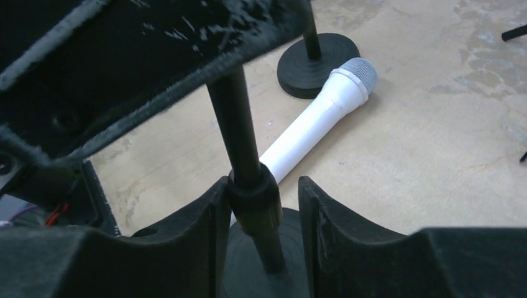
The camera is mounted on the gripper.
1. Facing the same way as the lens, would the white-looking microphone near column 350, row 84 be off to your left or right?
right
2. If the white-looking microphone were reflected across the gripper in the camera view, which side of the gripper would it end up on, right or left?
left
